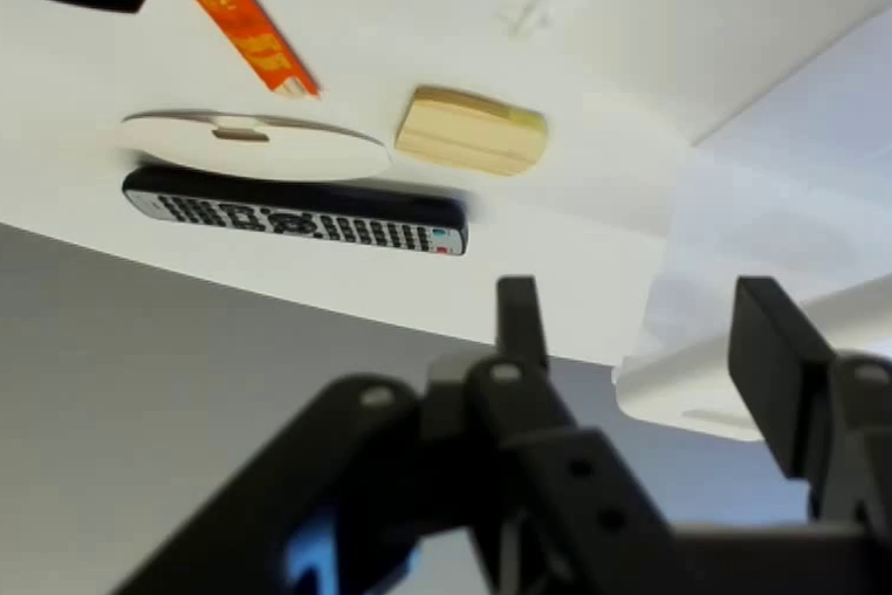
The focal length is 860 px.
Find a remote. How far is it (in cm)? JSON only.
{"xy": [294, 216], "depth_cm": 49.6}
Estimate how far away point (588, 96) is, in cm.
36.4
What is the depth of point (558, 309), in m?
0.656
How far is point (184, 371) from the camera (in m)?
0.974
